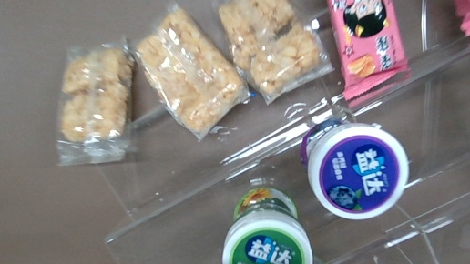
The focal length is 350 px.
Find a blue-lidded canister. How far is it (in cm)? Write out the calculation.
Pixel: (357, 170)
Edge pixels: (308, 179), (408, 161)
Size in the image = √((408 - 308)² + (179 - 161)²) = 102 px
Actual size ≈ 5.7 cm
Distance from the camera = focal length × actual size / size in the image = 350 × 5.7 / 102 = 19.6 cm
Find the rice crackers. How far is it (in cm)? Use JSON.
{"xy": [191, 69], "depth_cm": 32.0}
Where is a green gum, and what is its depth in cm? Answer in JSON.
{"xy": [267, 257], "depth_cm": 21.2}
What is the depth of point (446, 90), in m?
0.346
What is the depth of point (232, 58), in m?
0.326
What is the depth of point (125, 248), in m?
0.398
